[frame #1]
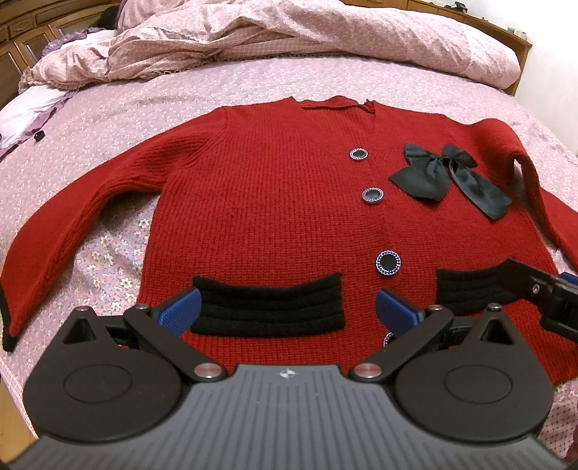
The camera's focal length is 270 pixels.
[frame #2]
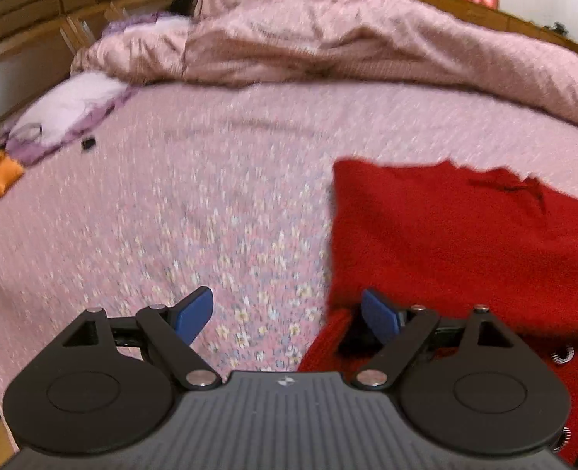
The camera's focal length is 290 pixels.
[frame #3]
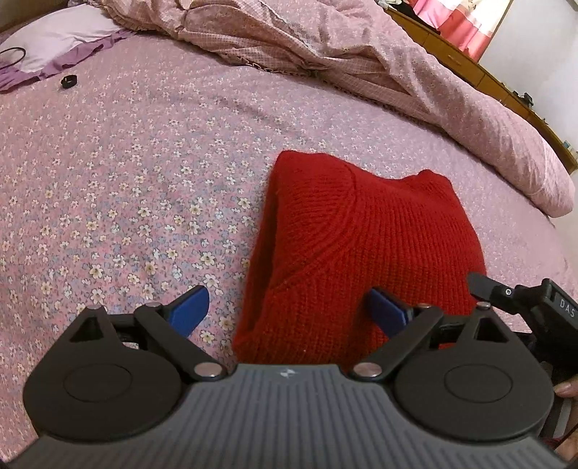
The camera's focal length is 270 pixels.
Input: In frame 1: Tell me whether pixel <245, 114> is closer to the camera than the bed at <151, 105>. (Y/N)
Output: Y
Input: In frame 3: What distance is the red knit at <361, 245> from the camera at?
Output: ~16.9 cm
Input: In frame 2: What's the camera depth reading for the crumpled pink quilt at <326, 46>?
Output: ~49.4 cm
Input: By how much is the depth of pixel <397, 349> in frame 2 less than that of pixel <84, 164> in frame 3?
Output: 14.7 cm
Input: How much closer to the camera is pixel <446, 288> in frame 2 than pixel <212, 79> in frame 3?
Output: 23.6 cm
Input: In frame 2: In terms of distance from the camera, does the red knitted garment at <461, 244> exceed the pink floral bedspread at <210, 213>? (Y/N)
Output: N
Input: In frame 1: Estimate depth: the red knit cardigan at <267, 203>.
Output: ~25.4 cm
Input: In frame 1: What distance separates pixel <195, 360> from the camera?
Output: ~6.3 cm
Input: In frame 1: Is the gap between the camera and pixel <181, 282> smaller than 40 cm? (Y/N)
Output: Y
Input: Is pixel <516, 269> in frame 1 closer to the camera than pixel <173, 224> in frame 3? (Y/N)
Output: Y
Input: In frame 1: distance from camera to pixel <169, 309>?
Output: ~10.0 cm
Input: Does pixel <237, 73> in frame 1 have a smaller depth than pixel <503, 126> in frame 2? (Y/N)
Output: N
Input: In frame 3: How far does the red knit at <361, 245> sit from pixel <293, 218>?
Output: ~4.8 cm
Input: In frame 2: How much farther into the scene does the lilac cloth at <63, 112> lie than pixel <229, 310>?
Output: ~29.3 cm
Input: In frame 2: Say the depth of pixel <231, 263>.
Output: ~23.6 cm
